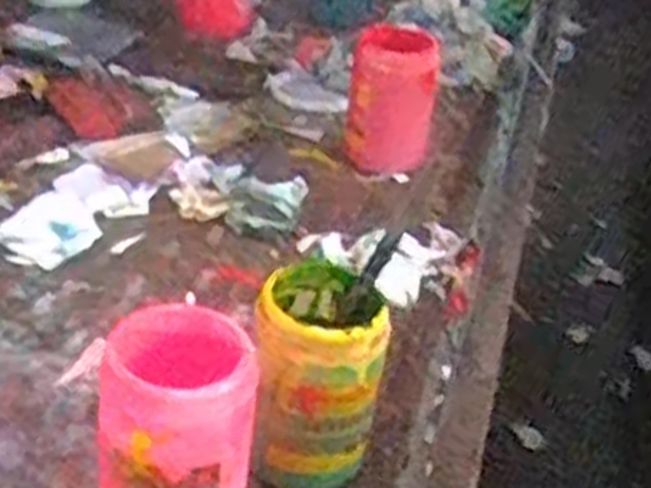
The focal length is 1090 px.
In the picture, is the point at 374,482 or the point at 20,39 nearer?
the point at 374,482

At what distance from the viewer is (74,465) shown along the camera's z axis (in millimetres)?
796

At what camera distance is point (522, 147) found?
135.1cm

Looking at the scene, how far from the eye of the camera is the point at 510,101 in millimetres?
1497

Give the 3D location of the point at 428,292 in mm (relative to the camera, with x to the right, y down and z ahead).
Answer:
(102, 47, 1067)

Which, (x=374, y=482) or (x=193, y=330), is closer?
(x=193, y=330)

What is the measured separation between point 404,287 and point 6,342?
36.3 centimetres

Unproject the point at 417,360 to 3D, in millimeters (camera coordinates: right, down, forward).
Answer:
(84, 107, 996)

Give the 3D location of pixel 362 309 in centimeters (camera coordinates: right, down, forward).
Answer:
(2.6, 4.6, 76.6)

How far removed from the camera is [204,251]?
1073 mm

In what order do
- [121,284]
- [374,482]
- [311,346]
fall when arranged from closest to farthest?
1. [311,346]
2. [374,482]
3. [121,284]

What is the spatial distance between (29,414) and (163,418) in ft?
0.836

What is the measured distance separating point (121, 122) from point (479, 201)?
0.410 meters

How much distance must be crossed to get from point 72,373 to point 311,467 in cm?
23.1

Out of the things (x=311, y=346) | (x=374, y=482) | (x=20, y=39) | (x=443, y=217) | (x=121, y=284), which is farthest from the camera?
(x=20, y=39)

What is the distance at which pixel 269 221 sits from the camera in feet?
3.606

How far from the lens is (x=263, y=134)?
130.6cm

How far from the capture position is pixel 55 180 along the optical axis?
116.7 cm

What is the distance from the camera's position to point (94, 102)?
124.6 cm

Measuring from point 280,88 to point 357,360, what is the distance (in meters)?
0.781

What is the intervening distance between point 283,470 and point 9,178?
21.00 inches

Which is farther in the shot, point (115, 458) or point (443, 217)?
point (443, 217)

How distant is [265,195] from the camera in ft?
3.612
